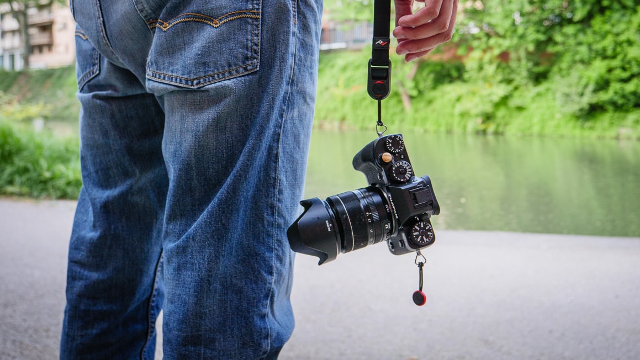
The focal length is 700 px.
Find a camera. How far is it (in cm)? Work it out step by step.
Pixel: (370, 207)
Edges: (292, 249), (428, 178)
Span in pixels = √((428 − 292)² + (249 − 178)²) = 153 px
Real span ≈ 16.5 cm
Distance from the camera = focal length × real span / span in pixels = 700 × 16.5 / 153 = 75.5 cm
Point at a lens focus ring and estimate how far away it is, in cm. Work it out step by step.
Pixel: (361, 217)
Edges: (349, 191), (374, 243)
Span in pixels = √((374 − 349)² + (243 − 191)²) = 58 px
Real span ≈ 6.0 cm
Distance from the camera = focal length × real span / span in pixels = 700 × 6.0 / 58 = 72.4 cm
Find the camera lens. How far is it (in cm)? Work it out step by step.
Pixel: (342, 223)
Edges: (289, 239), (391, 207)
Span in pixels = √((391 − 289)² + (239 − 207)²) = 107 px
Real span ≈ 11.0 cm
Distance from the camera = focal length × real span / span in pixels = 700 × 11.0 / 107 = 72.0 cm
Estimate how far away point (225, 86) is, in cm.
61.9
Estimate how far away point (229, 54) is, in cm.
62.2
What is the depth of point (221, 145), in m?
0.62
